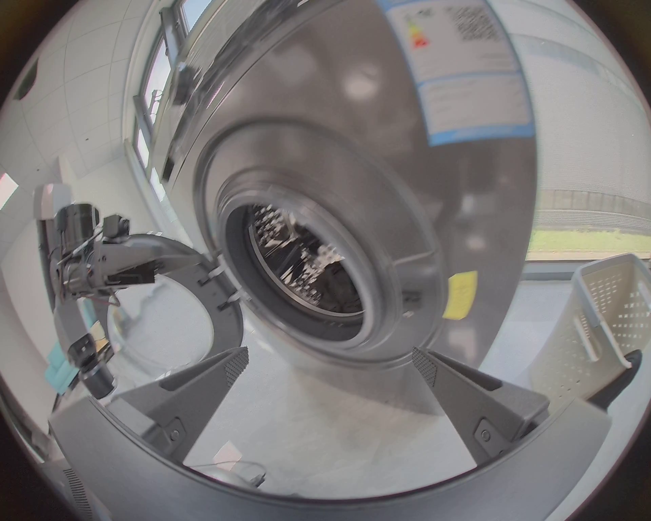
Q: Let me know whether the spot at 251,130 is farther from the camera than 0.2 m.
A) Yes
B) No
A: B
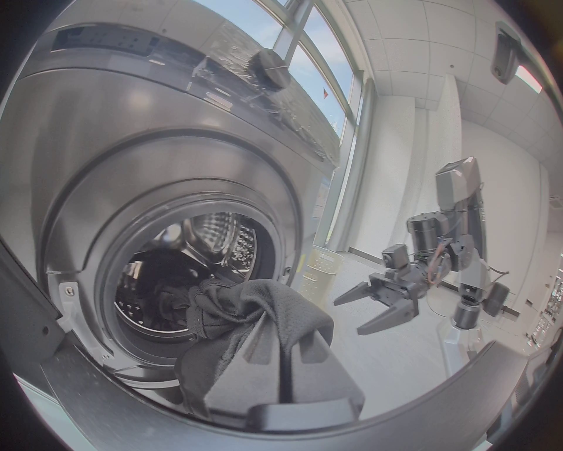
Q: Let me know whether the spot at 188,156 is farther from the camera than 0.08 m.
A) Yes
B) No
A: A
